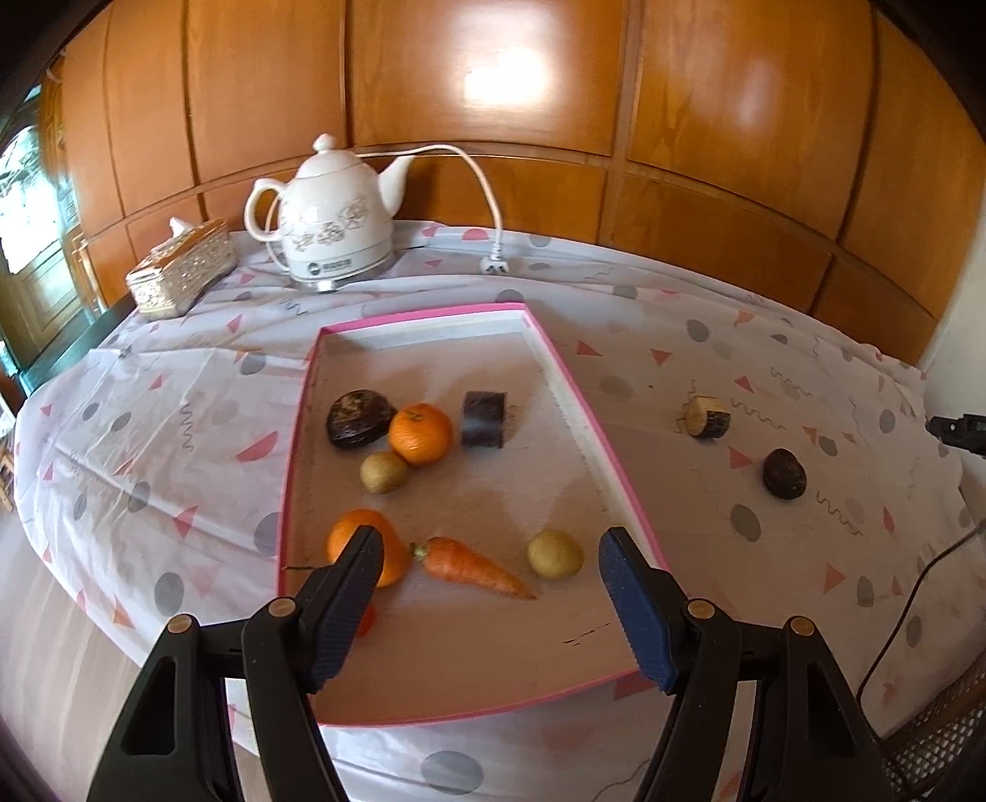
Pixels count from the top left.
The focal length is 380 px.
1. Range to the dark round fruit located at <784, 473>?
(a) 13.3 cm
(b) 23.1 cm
b
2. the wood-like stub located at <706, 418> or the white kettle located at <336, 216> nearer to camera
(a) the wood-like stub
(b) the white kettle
a
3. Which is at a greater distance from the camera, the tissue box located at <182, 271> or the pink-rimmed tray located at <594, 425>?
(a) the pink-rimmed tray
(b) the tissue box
b
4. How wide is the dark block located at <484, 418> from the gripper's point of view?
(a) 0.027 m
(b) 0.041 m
a
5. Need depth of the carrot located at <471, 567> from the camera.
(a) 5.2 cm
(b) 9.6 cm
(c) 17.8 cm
c
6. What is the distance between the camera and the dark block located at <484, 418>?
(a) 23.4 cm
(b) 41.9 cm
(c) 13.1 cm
a
